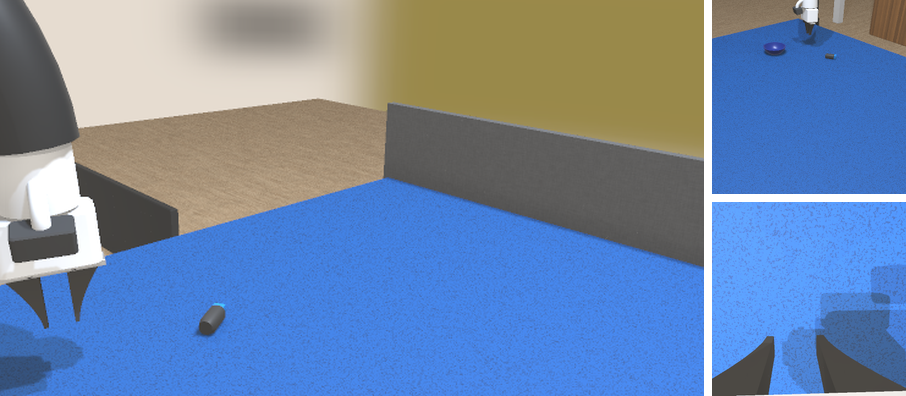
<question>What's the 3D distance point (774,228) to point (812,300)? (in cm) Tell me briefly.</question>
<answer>Taking depth into account, point (774,228) and point (812,300) are 6.3 centimeters apart.</answer>
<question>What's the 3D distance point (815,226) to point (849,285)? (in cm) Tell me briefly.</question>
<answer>Taking depth into account, point (815,226) and point (849,285) are 5.3 centimeters apart.</answer>
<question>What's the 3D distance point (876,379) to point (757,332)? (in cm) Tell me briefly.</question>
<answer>Taking depth into account, point (876,379) and point (757,332) are 11.6 centimeters apart.</answer>
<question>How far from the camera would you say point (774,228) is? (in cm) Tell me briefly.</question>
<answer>Point (774,228) appears at a camera distance of 13.4 centimeters.</answer>
